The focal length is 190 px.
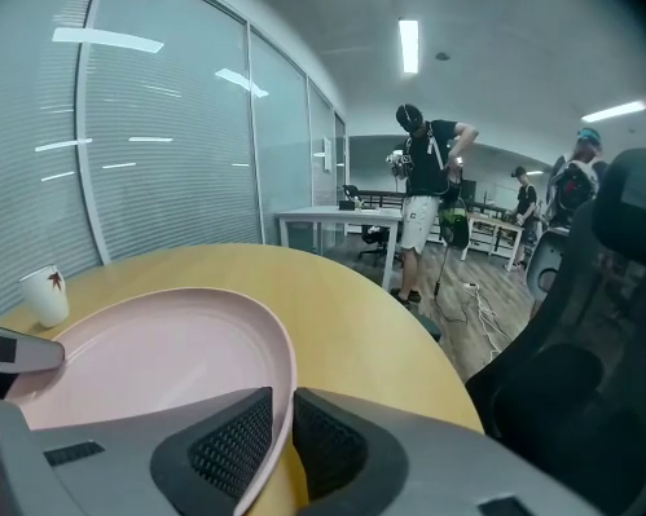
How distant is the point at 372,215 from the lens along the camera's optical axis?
4.653 ft

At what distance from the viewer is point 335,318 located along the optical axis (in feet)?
0.70

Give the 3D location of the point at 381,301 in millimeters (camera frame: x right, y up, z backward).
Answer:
(78, -57, -255)

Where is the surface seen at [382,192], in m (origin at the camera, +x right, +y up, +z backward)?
(1.428, 1.579, -4.677)

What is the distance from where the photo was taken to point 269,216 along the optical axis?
1606mm

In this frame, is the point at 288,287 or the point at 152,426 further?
the point at 288,287

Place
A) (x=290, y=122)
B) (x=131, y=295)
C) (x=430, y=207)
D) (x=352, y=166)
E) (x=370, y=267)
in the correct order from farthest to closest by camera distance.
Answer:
(x=352, y=166) > (x=370, y=267) > (x=290, y=122) > (x=430, y=207) > (x=131, y=295)

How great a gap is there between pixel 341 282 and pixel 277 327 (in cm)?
18.8

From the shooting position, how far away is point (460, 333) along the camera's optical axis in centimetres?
132.0

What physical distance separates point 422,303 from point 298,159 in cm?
187.1

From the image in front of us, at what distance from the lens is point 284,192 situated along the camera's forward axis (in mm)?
1795

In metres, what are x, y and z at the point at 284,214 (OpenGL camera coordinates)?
(-0.324, 0.382, -1.656)

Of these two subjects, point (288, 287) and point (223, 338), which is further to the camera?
point (288, 287)

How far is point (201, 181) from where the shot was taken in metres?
0.94

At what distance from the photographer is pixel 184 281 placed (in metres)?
0.30

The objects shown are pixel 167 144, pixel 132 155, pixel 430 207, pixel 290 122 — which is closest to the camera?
pixel 132 155

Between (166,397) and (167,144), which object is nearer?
(166,397)

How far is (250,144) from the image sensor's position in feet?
4.21

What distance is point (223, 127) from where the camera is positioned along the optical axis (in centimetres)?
102.8

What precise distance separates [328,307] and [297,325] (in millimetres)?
53

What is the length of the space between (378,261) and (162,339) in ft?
9.17

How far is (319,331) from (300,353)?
36mm

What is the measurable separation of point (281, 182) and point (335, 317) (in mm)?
1732
